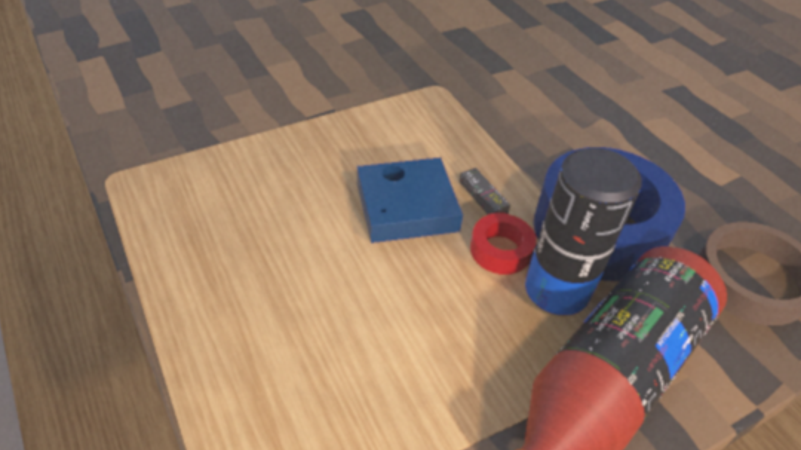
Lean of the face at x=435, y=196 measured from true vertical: 90 degrees
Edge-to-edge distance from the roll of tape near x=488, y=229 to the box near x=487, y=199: 0.8 centimeters
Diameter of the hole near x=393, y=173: 2.1 centimeters
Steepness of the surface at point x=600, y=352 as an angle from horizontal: 16 degrees
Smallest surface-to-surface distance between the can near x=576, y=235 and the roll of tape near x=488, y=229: 0.7 centimeters
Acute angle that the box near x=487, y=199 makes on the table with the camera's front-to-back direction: 32 degrees
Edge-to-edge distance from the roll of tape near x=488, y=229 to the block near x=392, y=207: 1.3 centimeters
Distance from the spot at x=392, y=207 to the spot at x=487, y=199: 8.8 centimeters
